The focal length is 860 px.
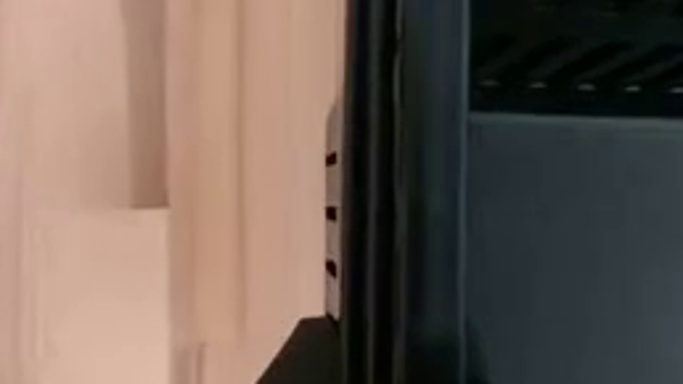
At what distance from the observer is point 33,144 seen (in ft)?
0.961

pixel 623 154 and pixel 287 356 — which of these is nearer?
pixel 287 356

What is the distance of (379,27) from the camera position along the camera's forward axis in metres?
0.084

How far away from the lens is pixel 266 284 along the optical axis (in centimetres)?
32.3

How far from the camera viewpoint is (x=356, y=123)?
86 mm

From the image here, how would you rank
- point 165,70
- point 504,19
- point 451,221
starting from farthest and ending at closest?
point 165,70
point 504,19
point 451,221

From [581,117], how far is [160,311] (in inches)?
7.36

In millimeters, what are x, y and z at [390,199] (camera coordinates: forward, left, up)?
(80, -4, -1)

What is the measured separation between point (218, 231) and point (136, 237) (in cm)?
3.0

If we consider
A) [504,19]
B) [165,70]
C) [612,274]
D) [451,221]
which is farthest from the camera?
[165,70]

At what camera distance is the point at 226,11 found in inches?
12.32

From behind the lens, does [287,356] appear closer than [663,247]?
Yes

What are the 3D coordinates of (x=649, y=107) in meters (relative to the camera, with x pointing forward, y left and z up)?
(0.175, -0.060, 0.017)

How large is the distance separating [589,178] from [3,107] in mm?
204

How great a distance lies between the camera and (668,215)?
177 millimetres

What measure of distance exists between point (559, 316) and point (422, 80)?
10.2 centimetres

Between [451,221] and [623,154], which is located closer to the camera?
[451,221]

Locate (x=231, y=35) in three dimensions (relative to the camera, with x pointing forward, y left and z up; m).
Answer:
(0.314, 0.041, 0.057)

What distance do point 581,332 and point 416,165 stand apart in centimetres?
10.4

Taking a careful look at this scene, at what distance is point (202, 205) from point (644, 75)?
187mm

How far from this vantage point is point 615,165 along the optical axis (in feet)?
0.572

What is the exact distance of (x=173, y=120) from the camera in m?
0.309

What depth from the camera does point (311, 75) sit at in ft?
1.066
